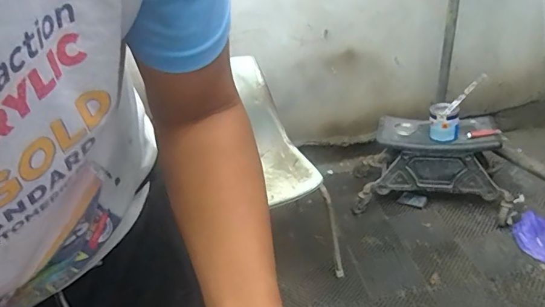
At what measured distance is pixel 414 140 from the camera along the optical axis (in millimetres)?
1752

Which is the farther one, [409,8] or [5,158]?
[409,8]

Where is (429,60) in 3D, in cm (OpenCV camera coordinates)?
(78.0, -46.0, 217.7)

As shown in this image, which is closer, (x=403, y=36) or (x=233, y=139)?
(x=233, y=139)

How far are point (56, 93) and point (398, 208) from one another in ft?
5.74

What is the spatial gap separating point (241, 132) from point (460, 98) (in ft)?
4.84

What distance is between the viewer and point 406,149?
5.785 ft

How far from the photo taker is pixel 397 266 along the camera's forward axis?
159.7cm

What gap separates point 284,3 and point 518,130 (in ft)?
4.60

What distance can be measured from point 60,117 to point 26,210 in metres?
0.06

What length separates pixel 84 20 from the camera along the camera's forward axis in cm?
25.2

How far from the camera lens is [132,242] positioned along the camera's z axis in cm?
52.2

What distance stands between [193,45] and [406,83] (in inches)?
82.80

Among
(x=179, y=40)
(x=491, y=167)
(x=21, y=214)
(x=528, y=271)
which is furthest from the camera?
(x=491, y=167)

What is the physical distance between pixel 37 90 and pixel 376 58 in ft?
7.03

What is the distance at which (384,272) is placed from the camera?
62.49 inches

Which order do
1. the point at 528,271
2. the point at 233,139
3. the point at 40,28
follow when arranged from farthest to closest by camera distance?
the point at 528,271, the point at 233,139, the point at 40,28

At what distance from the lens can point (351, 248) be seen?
169.1 centimetres

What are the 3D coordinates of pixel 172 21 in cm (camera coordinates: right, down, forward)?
(-6.9, -9.1, 30.1)

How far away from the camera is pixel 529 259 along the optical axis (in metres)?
1.54

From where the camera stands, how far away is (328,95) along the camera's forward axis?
2.31 m

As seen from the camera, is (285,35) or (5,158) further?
(285,35)

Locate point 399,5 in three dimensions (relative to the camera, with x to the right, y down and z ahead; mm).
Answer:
(601, -701, 2086)
